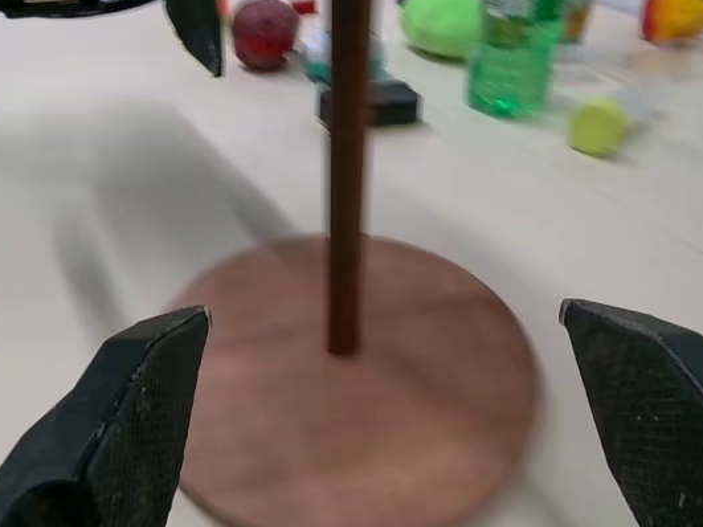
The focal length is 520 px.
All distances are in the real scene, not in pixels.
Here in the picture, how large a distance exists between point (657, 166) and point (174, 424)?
1.210 feet

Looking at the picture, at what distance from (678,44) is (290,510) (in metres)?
0.640

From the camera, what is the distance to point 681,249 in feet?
0.909

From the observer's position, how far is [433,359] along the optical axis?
7.57 inches

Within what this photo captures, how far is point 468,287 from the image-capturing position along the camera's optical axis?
0.224 m

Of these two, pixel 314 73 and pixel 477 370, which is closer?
pixel 477 370

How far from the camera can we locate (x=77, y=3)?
0.674 ft

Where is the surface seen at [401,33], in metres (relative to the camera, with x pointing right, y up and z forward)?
(0.053, 0.243, 0.558)

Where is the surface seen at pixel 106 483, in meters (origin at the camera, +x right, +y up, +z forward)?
(-0.028, -0.026, 0.059)

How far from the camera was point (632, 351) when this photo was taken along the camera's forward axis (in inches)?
3.23

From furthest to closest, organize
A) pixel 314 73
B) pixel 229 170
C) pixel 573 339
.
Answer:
pixel 314 73, pixel 229 170, pixel 573 339

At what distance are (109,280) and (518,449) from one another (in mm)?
182

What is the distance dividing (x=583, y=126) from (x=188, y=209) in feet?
0.858

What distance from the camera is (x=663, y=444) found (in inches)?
2.86

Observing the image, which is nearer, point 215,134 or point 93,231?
point 93,231

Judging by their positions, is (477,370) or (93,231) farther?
(93,231)

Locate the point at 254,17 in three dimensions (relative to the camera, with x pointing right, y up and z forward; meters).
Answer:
(-0.080, 0.203, 0.431)

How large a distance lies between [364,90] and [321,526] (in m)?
0.118

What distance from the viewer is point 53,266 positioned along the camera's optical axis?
23.6cm

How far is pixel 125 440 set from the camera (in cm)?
6.3

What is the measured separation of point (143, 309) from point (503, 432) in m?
0.149

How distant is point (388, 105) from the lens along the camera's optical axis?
36.6 cm

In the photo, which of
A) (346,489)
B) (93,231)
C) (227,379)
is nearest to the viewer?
(346,489)
